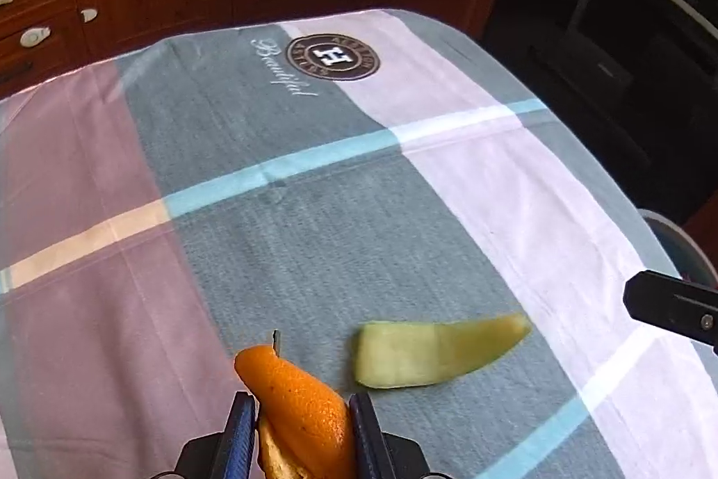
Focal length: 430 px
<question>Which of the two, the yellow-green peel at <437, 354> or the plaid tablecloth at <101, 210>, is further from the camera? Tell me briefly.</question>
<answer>I think the plaid tablecloth.</answer>
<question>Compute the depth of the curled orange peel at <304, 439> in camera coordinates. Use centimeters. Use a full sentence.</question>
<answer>The camera is 10 cm from the curled orange peel at <304, 439>.</answer>
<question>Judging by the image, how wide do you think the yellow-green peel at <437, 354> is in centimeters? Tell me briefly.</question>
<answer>Around 3 cm, I'd say.</answer>
